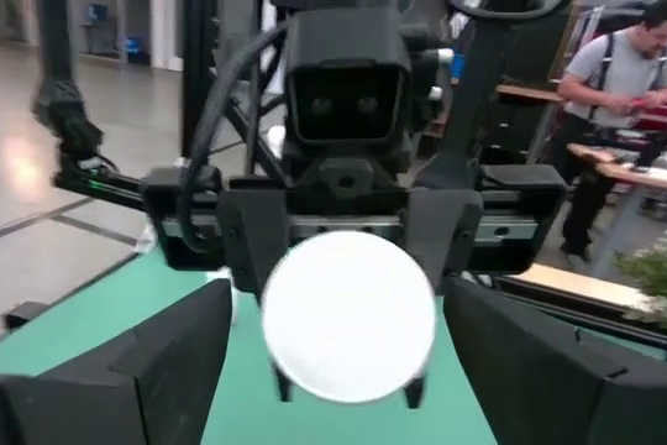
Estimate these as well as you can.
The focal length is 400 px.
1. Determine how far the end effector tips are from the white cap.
about 1.3 cm
